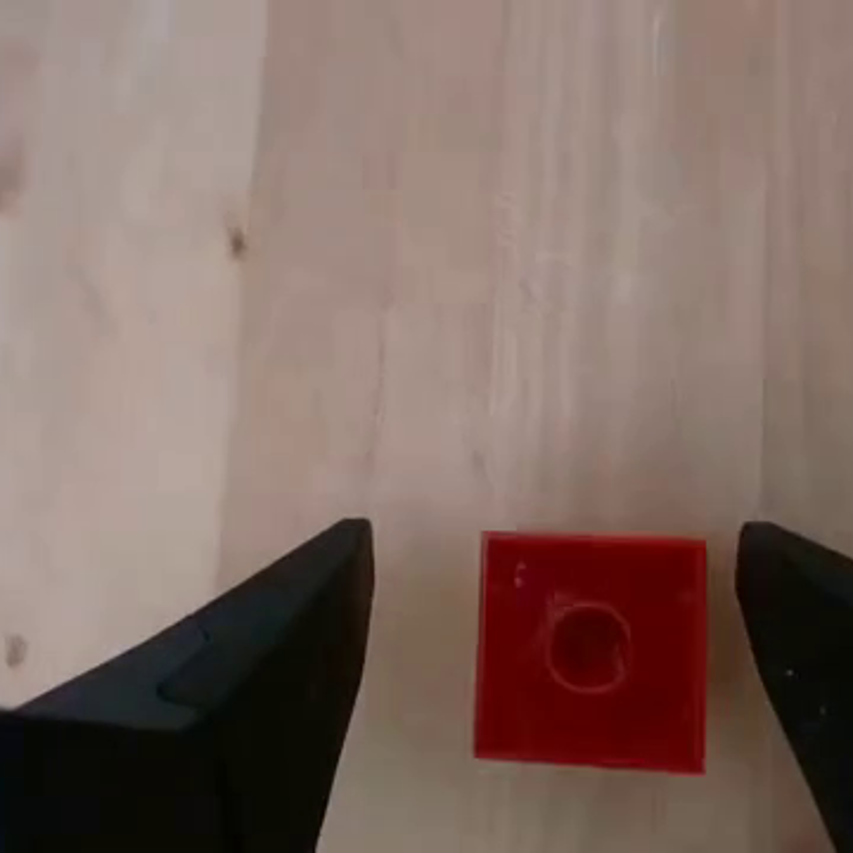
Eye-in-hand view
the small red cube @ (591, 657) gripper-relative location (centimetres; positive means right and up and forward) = 0.5, -1.1, -0.6
